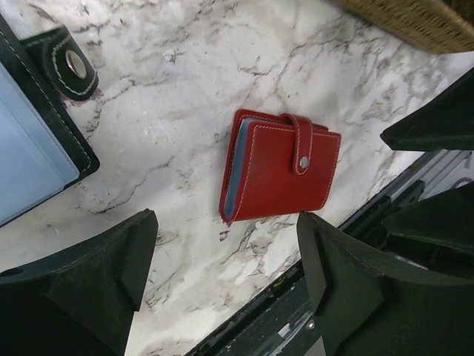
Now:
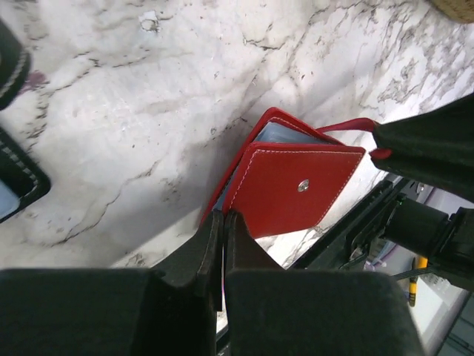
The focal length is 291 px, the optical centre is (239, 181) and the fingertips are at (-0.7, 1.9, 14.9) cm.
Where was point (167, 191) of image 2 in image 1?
[180, 181]
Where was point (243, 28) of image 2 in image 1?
[237, 59]
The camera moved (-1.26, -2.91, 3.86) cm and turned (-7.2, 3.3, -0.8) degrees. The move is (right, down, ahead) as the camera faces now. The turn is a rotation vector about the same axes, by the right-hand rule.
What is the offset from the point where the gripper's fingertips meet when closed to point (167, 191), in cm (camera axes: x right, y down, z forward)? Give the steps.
In image 1: (180, 181)
Lens distortion: small
Corrected for the turn = (180, 181) rotated by (7.2, -3.3, 0.8) degrees = (162, 143)
Parallax in y = 143 - 191 = -48 px
Pixels from centre = 143 - 181 = -38 px
Depth = (focal length * move down - pixels from centre * move ahead) / parallax = (291 * (-2.91) - (-38) * 3.86) / (-48) = (-846.81 - (-146.68)) / (-48) = -700.13 / (-48) = 14.6 cm
Right of the camera = (x - centre x) * depth / focal length = (167 - 239) * 14.6 / 291 = -3.6 cm
Down from the camera = (y - centre y) * depth / focal length = (191 - 181) * 14.6 / 291 = 0.5 cm
Offset = (right, down, depth) - fingertips = (-3.6, 0.5, 14.6) - (-0.7, 1.9, 14.9) = (-2.9, -1.4, -0.3) cm
Between the fingers? maybe
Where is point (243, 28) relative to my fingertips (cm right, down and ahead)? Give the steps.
In image 1: (237, 59)
Lens distortion: small
Corrected for the turn = (237, 59) rotated by (7.2, -3.3, 0.8) degrees = (222, 13)
Parallax in x = 222 - 243 = -21 px
Pixels from centre = 222 - 239 = -17 px
Depth = (focal length * move right - pixels from centre * move ahead) / parallax = (291 * (-1.26) - (-17) * 3.86) / (-21) = (-366.66 - (-65.62)) / (-21) = -301.04 / (-21) = 14.3 cm
Right of the camera = (x - centre x) * depth / focal length = (243 - 239) * 14.3 / 291 = 0.2 cm
Down from the camera = (y - centre y) * depth / focal length = (28 - 181) * 14.3 / 291 = -7.5 cm
Offset = (right, down, depth) - fingertips = (0.2, -7.5, 14.3) - (-0.7, 1.9, 14.9) = (0.9, -9.4, -0.6) cm
Between the fingers? no
